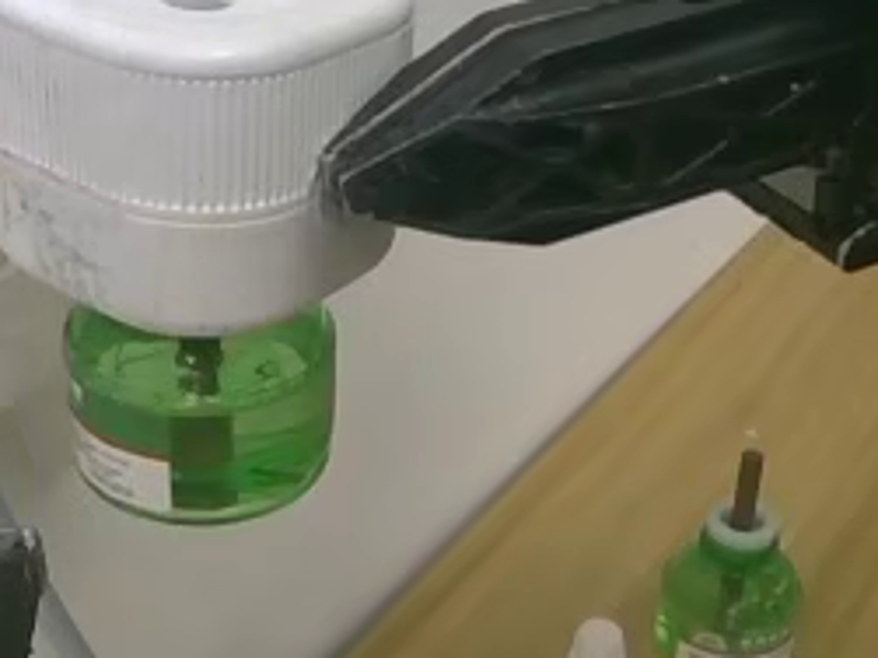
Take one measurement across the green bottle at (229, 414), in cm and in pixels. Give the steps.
True size ≈ 3.8 cm
Edge pixels: (75, 417), (334, 413)
Size in the image = √((334 − 75)² + (417 − 413)²) = 259 px
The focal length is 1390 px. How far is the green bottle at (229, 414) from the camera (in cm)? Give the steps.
Distance from the camera = focal length × true size ÷ size in the image = 1390 × 3.8 ÷ 259 = 20.4 cm
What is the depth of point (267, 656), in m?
0.402
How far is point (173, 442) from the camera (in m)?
0.196
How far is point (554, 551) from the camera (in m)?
0.465
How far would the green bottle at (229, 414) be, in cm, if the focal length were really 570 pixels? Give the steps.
Distance from the camera = focal length × true size ÷ size in the image = 570 × 3.8 ÷ 259 = 8.4 cm
